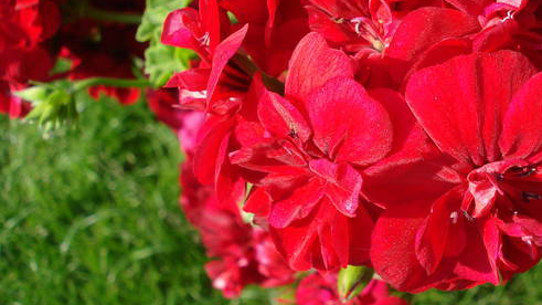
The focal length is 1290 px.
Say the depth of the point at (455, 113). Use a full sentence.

Measured from the camera, the point at (455, 113) is 25.5 centimeters away.

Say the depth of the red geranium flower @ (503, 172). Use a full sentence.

Measured from the camera, the red geranium flower @ (503, 172) is 26.0 centimeters away.

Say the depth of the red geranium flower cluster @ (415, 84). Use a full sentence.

Measured from the camera, the red geranium flower cluster @ (415, 84) is 25.4 centimeters away.

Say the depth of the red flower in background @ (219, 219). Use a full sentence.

Measured from the camera, the red flower in background @ (219, 219) is 40.0 centimeters away.

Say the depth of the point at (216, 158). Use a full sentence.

Measured from the camera, the point at (216, 158) is 27.8 centimeters away.

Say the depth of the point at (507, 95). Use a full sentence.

Measured from the camera, the point at (507, 95) is 25.7 centimeters away.

